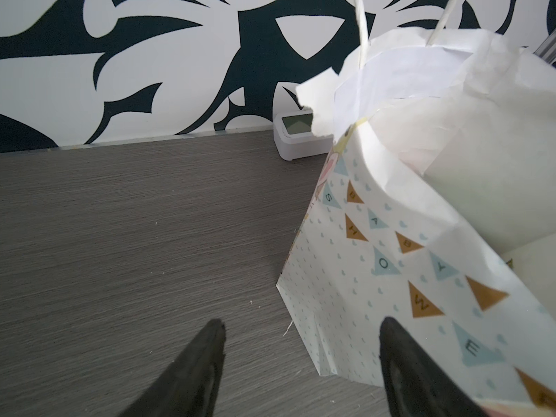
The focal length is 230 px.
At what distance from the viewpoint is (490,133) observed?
0.612 ft

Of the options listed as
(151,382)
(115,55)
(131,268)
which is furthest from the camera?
(115,55)

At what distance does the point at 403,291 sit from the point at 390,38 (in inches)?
5.73

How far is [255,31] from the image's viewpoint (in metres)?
0.359

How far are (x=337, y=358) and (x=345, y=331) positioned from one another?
54mm

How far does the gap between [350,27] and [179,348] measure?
0.507 metres

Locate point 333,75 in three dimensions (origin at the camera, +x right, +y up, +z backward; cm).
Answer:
(2.8, 6.3, -11.4)

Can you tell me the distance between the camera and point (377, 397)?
265 mm

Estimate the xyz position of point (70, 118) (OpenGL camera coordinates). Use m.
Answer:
(-0.335, 0.139, -0.409)

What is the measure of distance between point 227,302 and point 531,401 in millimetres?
284

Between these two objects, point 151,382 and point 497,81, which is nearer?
point 497,81

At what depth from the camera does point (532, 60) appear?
0.473ft

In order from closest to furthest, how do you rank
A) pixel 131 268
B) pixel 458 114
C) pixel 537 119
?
1. pixel 537 119
2. pixel 458 114
3. pixel 131 268

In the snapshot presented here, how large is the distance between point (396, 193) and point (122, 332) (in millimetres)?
331

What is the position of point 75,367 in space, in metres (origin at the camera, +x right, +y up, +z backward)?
(-0.211, -0.156, -0.274)

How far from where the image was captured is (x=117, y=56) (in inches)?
13.90

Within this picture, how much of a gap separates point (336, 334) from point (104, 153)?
0.440 m

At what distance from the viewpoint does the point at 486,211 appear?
216 mm

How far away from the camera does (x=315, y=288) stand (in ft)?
0.647

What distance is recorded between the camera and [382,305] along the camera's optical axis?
123 millimetres

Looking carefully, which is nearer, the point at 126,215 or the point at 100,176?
the point at 126,215

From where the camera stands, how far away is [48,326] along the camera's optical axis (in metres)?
0.292

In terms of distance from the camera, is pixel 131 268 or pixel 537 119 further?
pixel 131 268
